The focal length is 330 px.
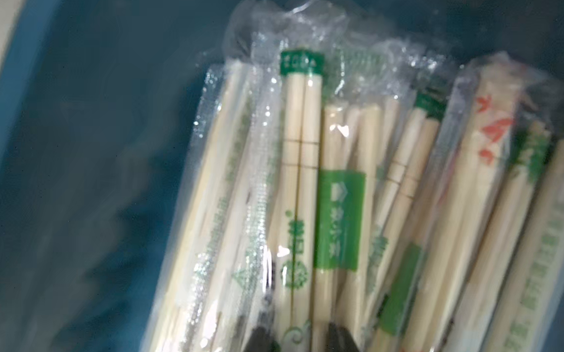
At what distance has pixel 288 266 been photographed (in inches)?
3.55

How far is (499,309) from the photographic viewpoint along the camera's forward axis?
0.098 m

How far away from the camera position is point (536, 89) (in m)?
0.086

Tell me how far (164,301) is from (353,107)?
8.0cm

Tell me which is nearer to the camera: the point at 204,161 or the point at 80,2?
the point at 80,2

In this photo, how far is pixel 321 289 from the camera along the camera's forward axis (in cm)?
9.1

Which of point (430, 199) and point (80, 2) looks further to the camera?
point (430, 199)

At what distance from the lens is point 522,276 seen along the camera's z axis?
96 mm

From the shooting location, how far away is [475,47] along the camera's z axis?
8.4cm

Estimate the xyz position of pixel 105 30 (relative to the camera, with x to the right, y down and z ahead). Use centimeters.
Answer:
(-3.4, -2.6, 6.5)

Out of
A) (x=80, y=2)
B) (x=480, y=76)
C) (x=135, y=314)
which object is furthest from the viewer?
(x=135, y=314)

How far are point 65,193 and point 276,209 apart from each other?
4.9cm

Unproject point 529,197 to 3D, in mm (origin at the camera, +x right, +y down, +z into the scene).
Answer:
(73, 6, 95)

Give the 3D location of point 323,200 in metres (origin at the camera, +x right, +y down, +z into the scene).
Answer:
(0.012, 0.006, 0.092)

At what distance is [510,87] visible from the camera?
0.087 m

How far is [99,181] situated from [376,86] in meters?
0.077

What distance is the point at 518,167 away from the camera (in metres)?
0.094

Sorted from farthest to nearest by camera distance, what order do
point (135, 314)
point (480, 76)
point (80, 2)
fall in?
1. point (135, 314)
2. point (480, 76)
3. point (80, 2)

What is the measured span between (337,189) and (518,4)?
0.056m

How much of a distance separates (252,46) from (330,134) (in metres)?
0.032

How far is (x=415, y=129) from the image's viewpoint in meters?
0.098

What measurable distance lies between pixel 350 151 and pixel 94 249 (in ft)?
0.242
